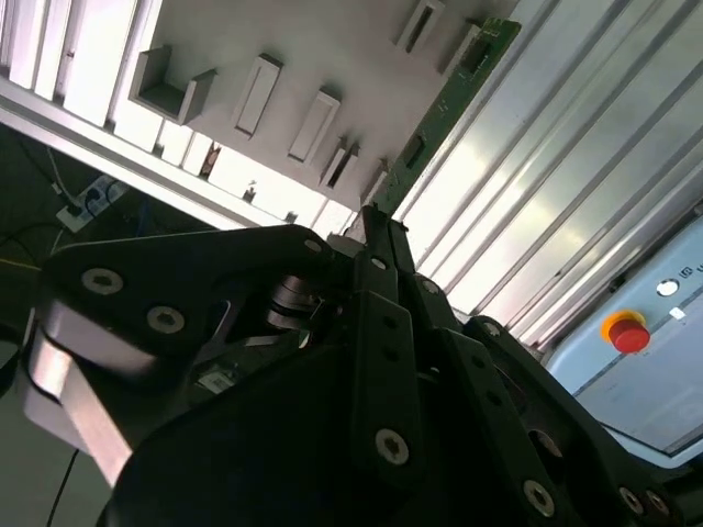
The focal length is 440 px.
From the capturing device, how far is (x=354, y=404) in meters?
0.070

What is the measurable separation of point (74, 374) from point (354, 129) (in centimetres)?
28.6

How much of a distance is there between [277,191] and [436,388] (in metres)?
0.295

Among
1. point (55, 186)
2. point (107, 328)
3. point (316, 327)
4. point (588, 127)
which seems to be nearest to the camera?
point (107, 328)

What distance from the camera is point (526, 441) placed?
7.9 cm

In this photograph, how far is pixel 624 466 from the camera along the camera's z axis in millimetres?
90

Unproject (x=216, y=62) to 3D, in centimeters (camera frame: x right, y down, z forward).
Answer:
(-9.4, -14.0, 30.6)

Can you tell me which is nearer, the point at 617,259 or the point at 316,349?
the point at 316,349

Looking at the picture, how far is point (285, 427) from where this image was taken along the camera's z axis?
0.069 metres

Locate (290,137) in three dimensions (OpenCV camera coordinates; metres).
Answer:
(-0.045, -0.093, 0.332)

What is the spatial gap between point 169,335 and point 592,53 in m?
0.344

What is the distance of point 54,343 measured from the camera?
0.238 feet

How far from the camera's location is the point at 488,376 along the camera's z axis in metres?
0.092

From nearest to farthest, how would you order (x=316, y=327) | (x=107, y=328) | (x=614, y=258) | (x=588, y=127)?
(x=107, y=328), (x=316, y=327), (x=588, y=127), (x=614, y=258)

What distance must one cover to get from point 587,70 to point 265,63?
22.8 centimetres

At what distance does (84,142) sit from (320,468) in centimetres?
37.6

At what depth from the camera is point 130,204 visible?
1.271 m

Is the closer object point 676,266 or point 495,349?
point 495,349

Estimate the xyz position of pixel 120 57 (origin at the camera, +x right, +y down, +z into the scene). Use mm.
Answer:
(-167, -148, 314)

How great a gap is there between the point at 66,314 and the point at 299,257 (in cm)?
5.3

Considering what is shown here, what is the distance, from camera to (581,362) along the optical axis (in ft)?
1.343

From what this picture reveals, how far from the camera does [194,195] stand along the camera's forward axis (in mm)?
371

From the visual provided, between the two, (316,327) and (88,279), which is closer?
(88,279)
